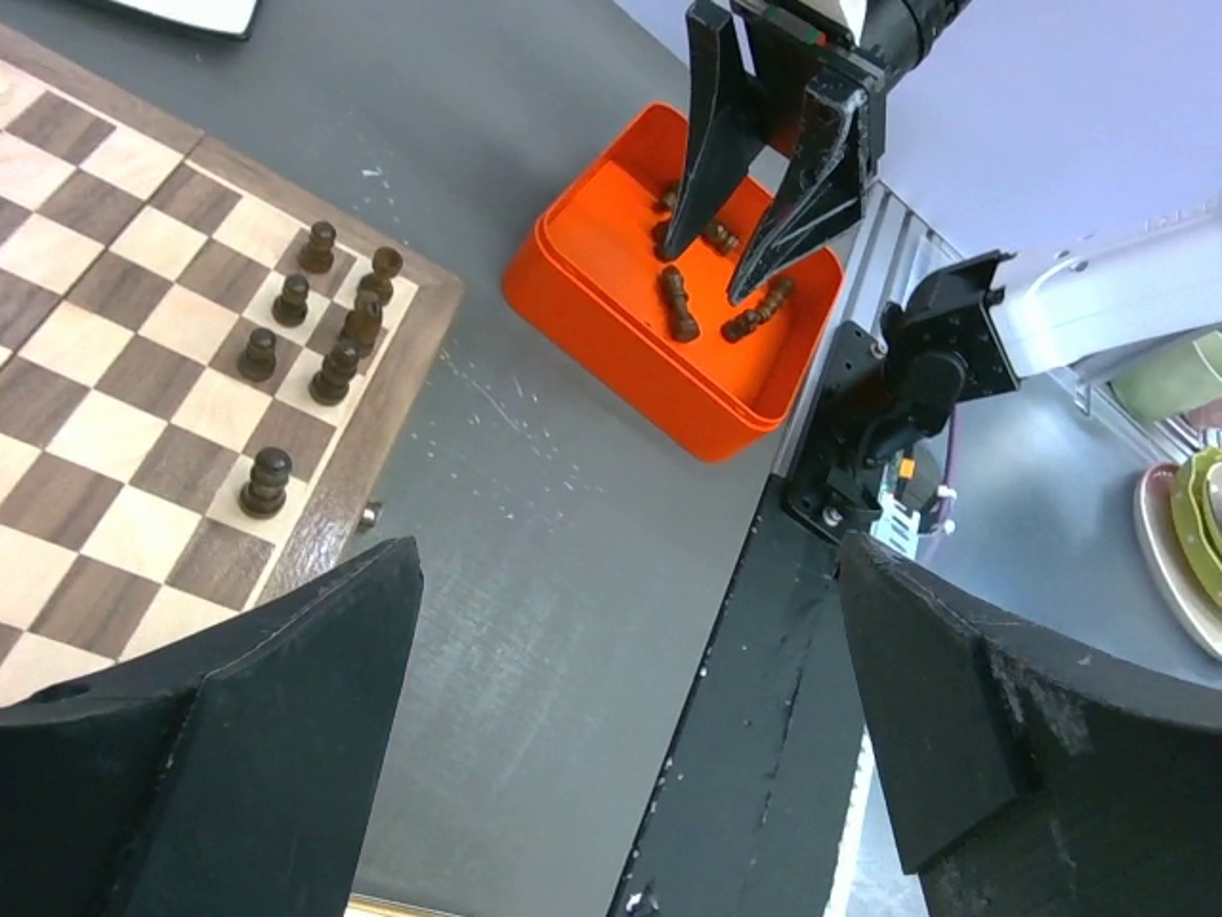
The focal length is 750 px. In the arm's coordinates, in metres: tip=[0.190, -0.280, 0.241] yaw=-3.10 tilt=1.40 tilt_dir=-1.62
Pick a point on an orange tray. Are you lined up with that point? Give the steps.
Orange tray: pixel (583, 276)
Where the gripper would land, going straight down: (389, 725)
Offset right in the image ≈ 0.055 m
Offset up in the image ≈ 0.230 m
Image right, in the arm's axes = (cos(yaw), sin(yaw)) = (cos(-3.10), sin(-3.10)) = (-0.999, -0.042)
Image up, in the arm's axes = (-sin(yaw), cos(yaw)) = (0.042, -0.999)
Move = offset right · image right + offset up · image up = 0.055 · (-0.999, -0.042) + 0.230 · (0.042, -0.999) = (-0.045, -0.232) m
New position = tip + move = (0.190, -0.280) + (-0.045, -0.232) = (0.145, -0.512) m
Distance to move = √((-0.045)² + (-0.232)²) = 0.236 m
Lined up (within 0.02 m)? 0.236 ≥ 0.02, so no
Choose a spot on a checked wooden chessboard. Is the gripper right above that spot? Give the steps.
Checked wooden chessboard: pixel (149, 243)
Where the gripper would land, going straight down: (389, 725)
Offset right in the image ≈ -0.144 m
Offset up in the image ≈ 0.186 m
Image right, in the arm's axes = (cos(yaw), sin(yaw)) = (cos(-3.10), sin(-3.10)) = (-0.999, -0.042)
Image up, in the arm's axes = (-sin(yaw), cos(yaw)) = (0.042, -0.999)
Move = offset right · image right + offset up · image up = -0.144 · (-0.999, -0.042) + 0.186 · (0.042, -0.999) = (0.152, -0.180) m
New position = tip + move = (0.190, -0.280) + (0.152, -0.180) = (0.342, -0.460) m
Distance to move = √(0.152² + (-0.180)²) = 0.236 m
Lined up (within 0.02 m)? 0.236 ≥ 0.02, so no
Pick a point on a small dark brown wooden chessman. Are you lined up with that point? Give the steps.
Small dark brown wooden chessman: pixel (316, 256)
Where the gripper would land, going straight down: (389, 725)
Offset right in the image ≈ -0.077 m
Offset up in the image ≈ 0.200 m
Image right, in the arm's axes = (cos(yaw), sin(yaw)) = (cos(-3.10), sin(-3.10)) = (-0.999, -0.042)
Image up, in the arm's axes = (-sin(yaw), cos(yaw)) = (0.042, -0.999)
Move = offset right · image right + offset up · image up = -0.077 · (-0.999, -0.042) + 0.200 · (0.042, -0.999) = (0.085, -0.197) m
New position = tip + move = (0.190, -0.280) + (0.085, -0.197) = (0.275, -0.477) m
Distance to move = √(0.085² + (-0.197)²) = 0.215 m
Lined up (within 0.02 m)? 0.215 ≥ 0.02, so no
